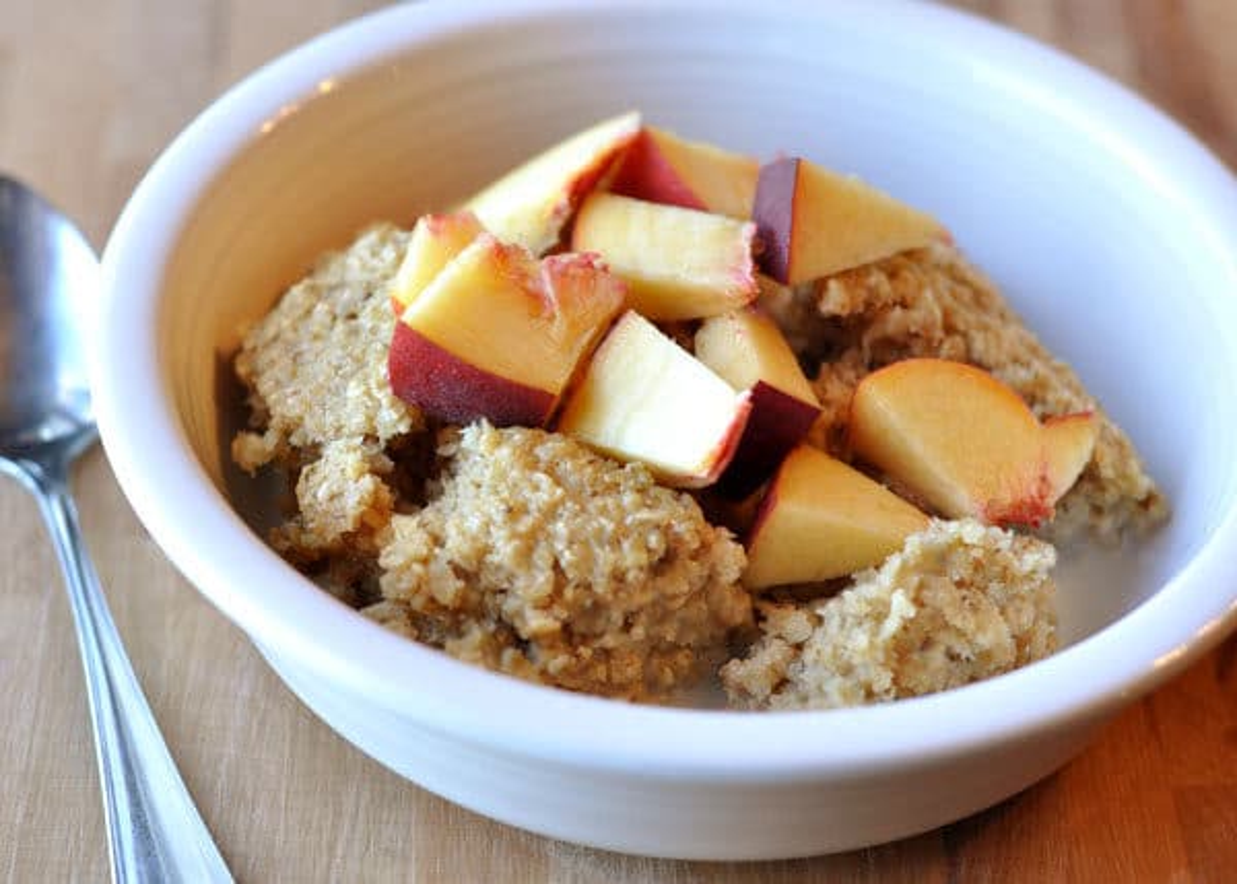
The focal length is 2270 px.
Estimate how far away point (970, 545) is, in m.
0.303
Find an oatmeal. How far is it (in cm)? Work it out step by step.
Pixel: (685, 427)
Edge pixels: (240, 378), (1163, 501)
Span in pixels = sqrt((1163 - 240)^2 + (501 - 378)^2) = 931 px
Real span: about 12.9 cm
Distance from the camera = focal length * real span / span in pixels = 2270 * 12.9 / 931 = 31.5 cm
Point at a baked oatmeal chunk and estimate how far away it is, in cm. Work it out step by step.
Pixel: (561, 567)
Edge pixels: (392, 522), (747, 617)
Span in pixels = sqrt((747 - 392)^2 + (617 - 522)^2) = 367 px
Real span: about 4.9 cm
Distance from the camera = focal length * real span / span in pixels = 2270 * 4.9 / 367 = 30.3 cm
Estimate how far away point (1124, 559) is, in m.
0.341
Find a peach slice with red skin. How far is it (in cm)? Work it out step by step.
Pixel: (965, 442)
Edge pixels: (852, 398), (1073, 481)
Span in pixels = sqrt((1073 - 852)^2 + (481 - 398)^2) = 236 px
Real span: about 3.4 cm
Distance from the camera = focal length * real span / span in pixels = 2270 * 3.4 / 236 = 32.7 cm
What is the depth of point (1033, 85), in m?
0.372
